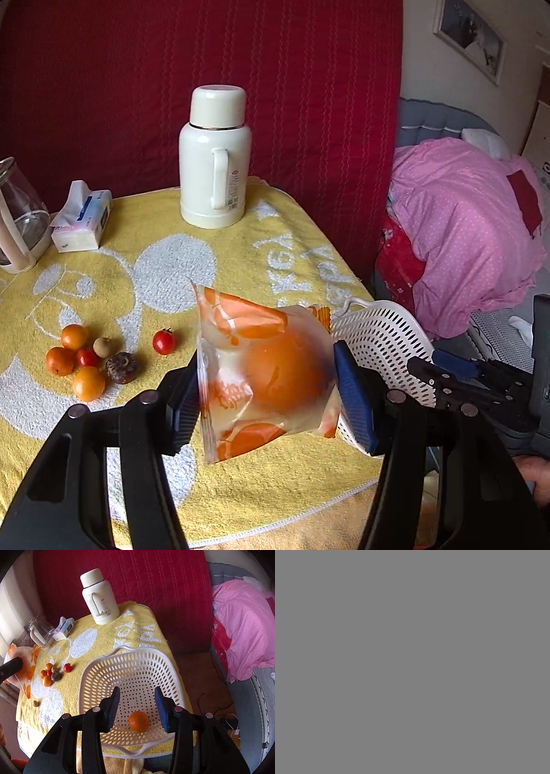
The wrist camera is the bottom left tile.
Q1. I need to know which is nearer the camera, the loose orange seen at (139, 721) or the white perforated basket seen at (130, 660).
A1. loose orange

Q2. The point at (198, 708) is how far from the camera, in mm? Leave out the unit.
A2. 743

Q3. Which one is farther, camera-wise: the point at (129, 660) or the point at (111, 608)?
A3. point at (111, 608)

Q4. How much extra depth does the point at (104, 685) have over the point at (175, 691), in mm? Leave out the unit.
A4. 66

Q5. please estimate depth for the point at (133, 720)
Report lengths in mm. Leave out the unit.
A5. 160

